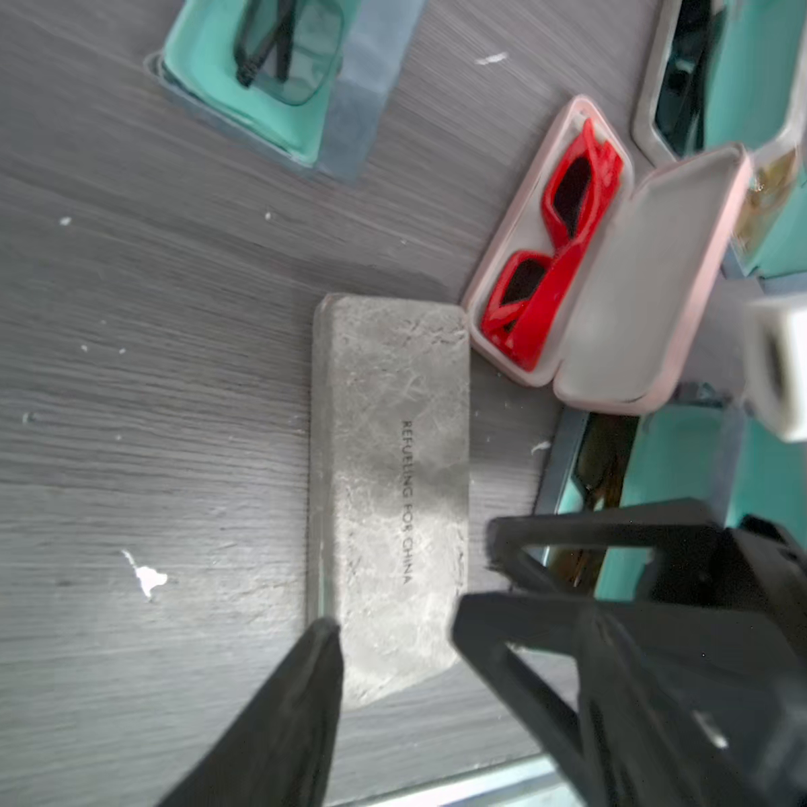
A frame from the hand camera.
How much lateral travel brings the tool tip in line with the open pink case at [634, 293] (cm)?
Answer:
9.9 cm to the right
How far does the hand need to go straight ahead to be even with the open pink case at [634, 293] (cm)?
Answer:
17.7 cm
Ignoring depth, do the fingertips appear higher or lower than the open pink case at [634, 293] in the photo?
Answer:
lower
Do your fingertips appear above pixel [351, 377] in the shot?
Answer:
no
